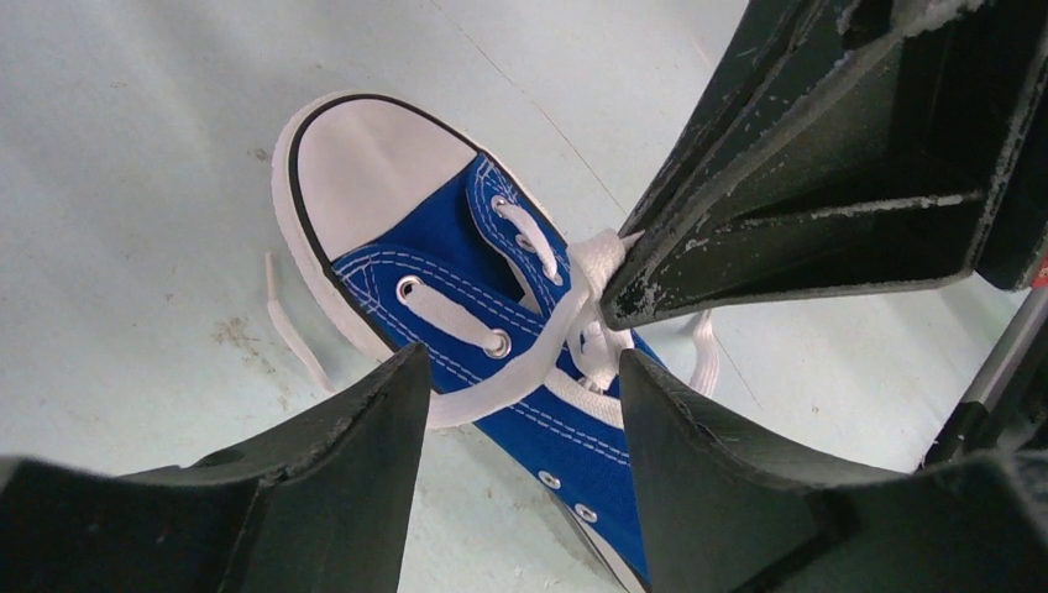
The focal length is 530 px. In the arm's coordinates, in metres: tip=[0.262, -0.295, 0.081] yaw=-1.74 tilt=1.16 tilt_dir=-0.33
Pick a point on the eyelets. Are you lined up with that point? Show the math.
Eyelets: pixel (498, 344)
Spot straight below the gripper: (511, 363)
Gap right in the image ≈ 0.002 m
Gap up in the image ≈ 0.008 m
Image right, in the arm's axes = (cos(yaw), sin(yaw)) = (cos(-1.74), sin(-1.74)) = (-0.168, -0.986)
Image up, in the arm's axes = (-sin(yaw), cos(yaw)) = (0.986, -0.168)
Move = gap right · image right + gap up · image up = 0.002 · (-0.168, -0.986) + 0.008 · (0.986, -0.168) = (0.008, -0.003) m
Target = tip + move = (0.262, -0.295) + (0.008, -0.003) = (0.270, -0.298) m
Length of the move = √(0.008² + (-0.003)²) = 0.009 m
Lined up (within 0.02 m)? 0.009 < 0.02, so yes
